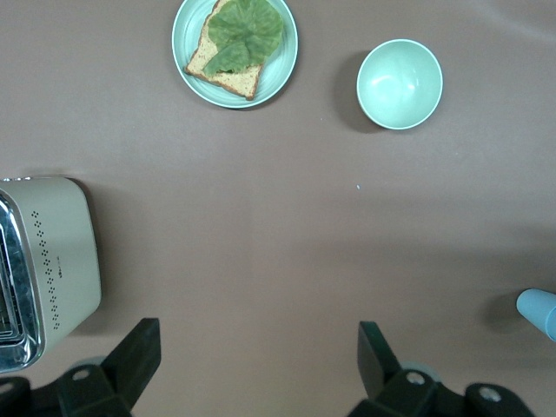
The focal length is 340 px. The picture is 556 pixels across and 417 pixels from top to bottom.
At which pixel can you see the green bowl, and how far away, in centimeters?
(399,84), 55.7 centimeters

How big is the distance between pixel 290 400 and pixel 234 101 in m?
0.569

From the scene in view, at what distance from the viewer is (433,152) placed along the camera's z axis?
0.589 m

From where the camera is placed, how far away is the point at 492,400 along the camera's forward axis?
9.2cm

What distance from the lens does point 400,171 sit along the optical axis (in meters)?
0.593

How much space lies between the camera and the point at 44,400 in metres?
0.100

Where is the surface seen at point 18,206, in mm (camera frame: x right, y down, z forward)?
(-328, -7, 417)

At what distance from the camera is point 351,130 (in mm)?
579

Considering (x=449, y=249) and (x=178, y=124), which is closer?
(x=178, y=124)

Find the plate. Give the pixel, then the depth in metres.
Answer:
(188,34), 0.533 metres

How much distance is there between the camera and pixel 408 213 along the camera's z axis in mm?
605

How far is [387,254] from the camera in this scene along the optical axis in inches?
24.22

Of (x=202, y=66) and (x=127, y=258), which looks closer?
(x=202, y=66)

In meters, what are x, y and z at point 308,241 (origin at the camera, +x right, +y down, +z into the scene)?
(0.050, 0.052, 0.606)

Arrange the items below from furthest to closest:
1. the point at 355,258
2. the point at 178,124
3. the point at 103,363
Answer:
1. the point at 355,258
2. the point at 178,124
3. the point at 103,363

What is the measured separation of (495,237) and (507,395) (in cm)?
62.0

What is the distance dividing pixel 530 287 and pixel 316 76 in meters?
0.562

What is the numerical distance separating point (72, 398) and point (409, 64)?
59.7 centimetres

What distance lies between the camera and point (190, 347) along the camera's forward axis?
0.631 meters
